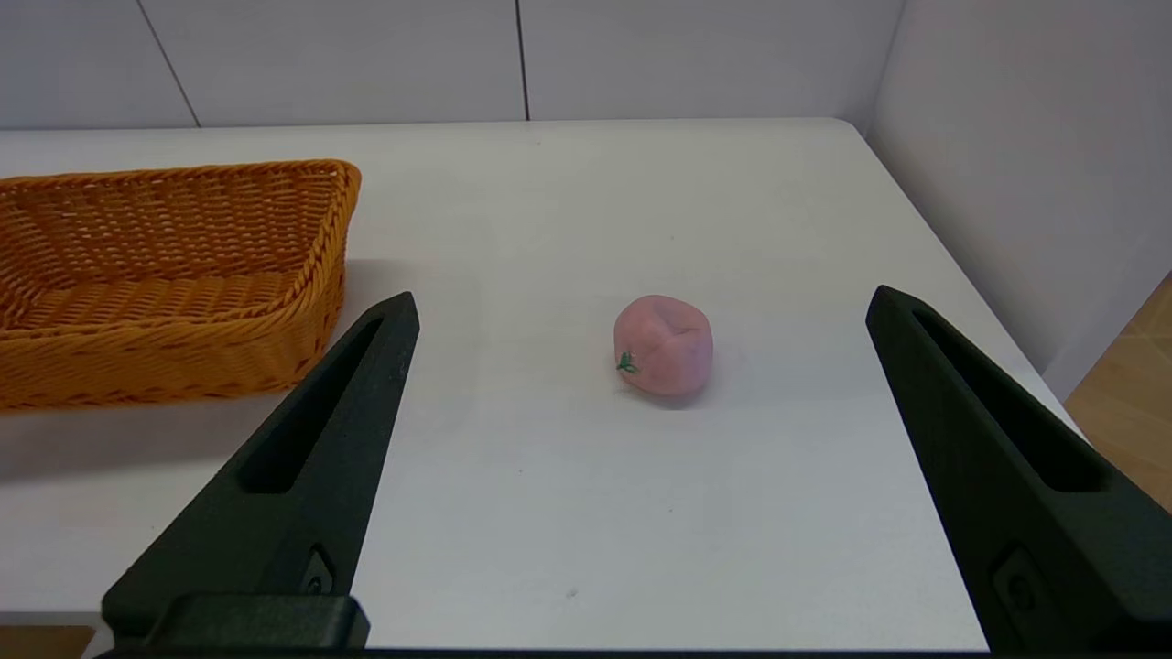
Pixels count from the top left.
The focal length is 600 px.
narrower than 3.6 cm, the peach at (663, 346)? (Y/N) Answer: N
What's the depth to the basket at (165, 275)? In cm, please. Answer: 47.5 cm
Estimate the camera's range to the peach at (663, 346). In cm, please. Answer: 35.3 cm
